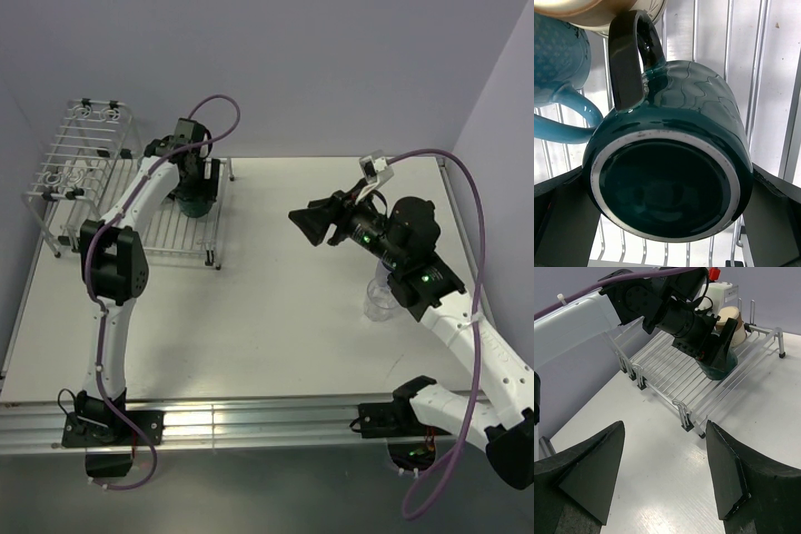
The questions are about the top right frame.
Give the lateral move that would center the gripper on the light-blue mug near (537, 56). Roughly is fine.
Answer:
3 inches to the left
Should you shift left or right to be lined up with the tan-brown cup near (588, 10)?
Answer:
left
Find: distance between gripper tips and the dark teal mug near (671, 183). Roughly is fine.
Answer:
2 inches
